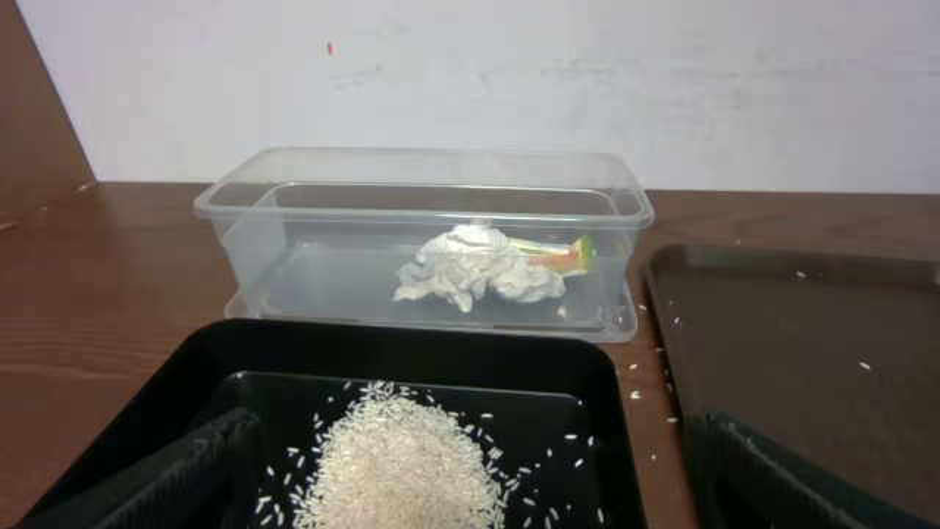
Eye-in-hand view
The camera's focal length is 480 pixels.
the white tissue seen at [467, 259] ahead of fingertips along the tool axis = 9.1 inches
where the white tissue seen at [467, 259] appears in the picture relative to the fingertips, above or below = above
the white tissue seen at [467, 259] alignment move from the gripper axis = left 0.2 inches; down 2.8 inches
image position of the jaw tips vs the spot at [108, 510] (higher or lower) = higher
